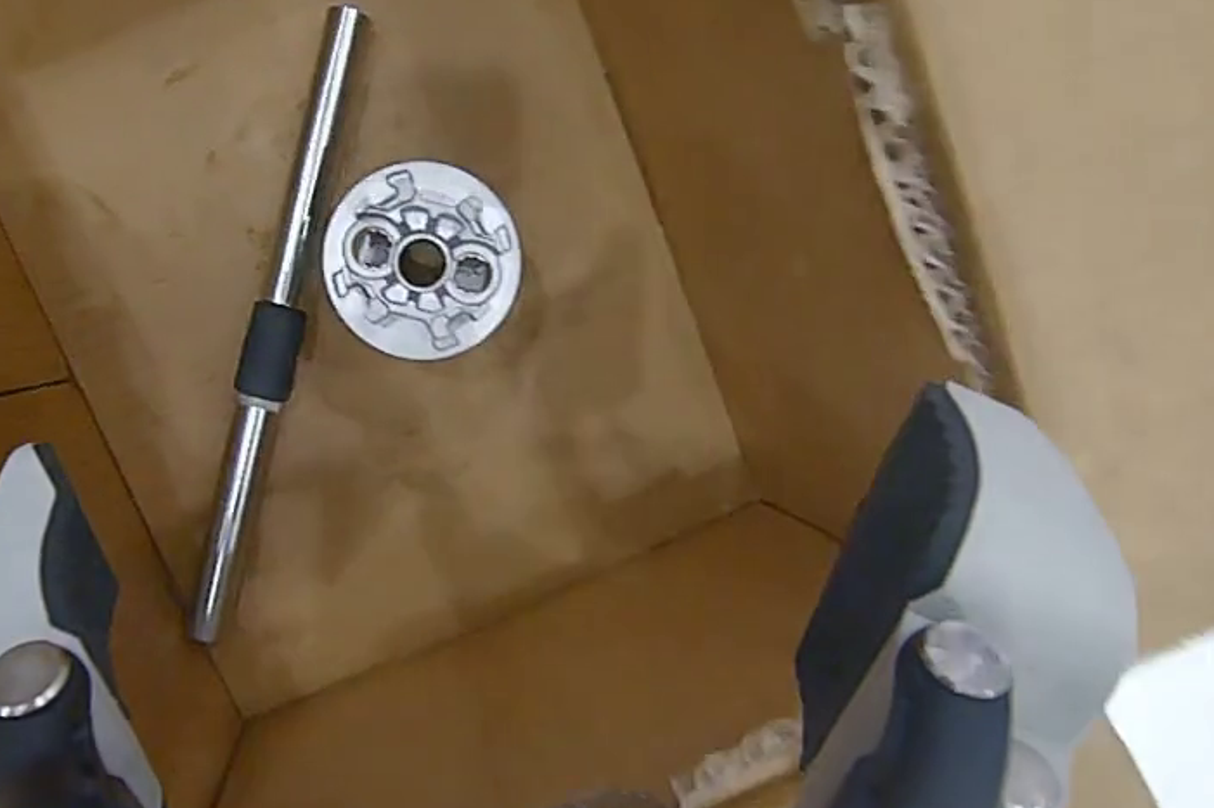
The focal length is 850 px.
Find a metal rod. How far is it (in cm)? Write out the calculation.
Position in the image: (342, 26)
Edge pixels: (210, 642), (342, 5)
Size in pixels = √((342 - 210)² + (642 - 5)²) = 651 px
True size ≈ 23.0 cm
Distance = focal length · true size / size in pixels = 850 · 23.0 / 651 = 30.0 cm
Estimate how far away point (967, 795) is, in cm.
7.1
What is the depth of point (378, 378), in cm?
31.1
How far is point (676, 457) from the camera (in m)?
0.33
